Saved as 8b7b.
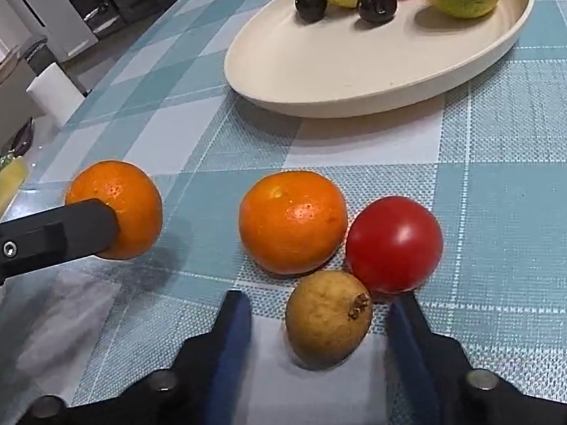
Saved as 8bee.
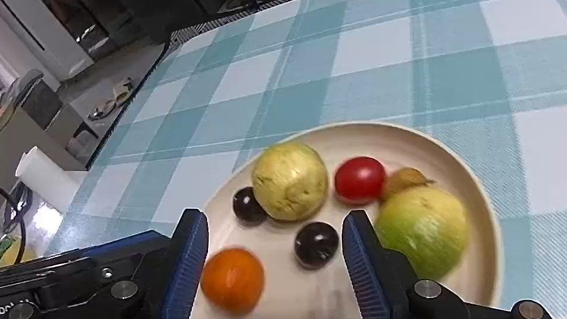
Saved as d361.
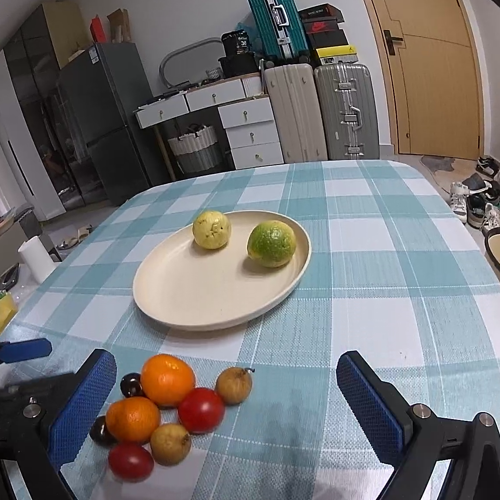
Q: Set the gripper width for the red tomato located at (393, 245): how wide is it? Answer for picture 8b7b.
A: Best guess: 0.031 m.
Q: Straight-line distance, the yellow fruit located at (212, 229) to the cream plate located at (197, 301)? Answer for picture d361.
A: That's roughly 0.089 m.
